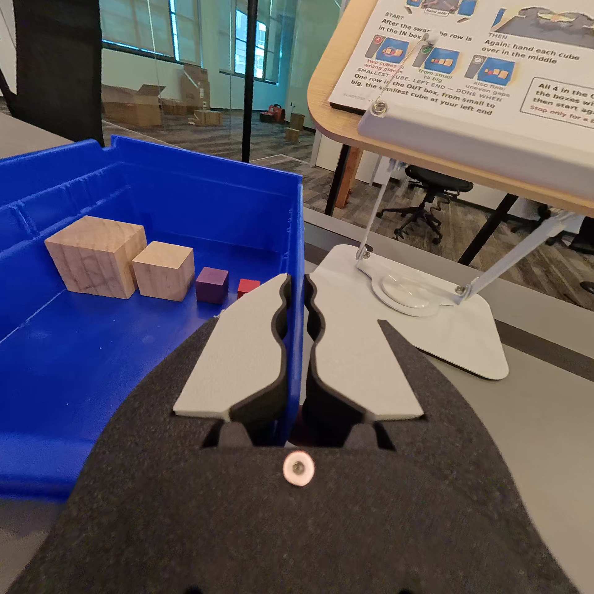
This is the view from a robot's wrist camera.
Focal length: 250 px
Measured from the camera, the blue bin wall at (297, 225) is 0.195 m away.
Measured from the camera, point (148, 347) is 0.196 m away.
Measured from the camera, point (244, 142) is 1.574 m away.
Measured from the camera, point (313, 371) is 0.073 m away.
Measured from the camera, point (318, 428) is 0.172 m away.
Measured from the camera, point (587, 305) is 2.003 m away.
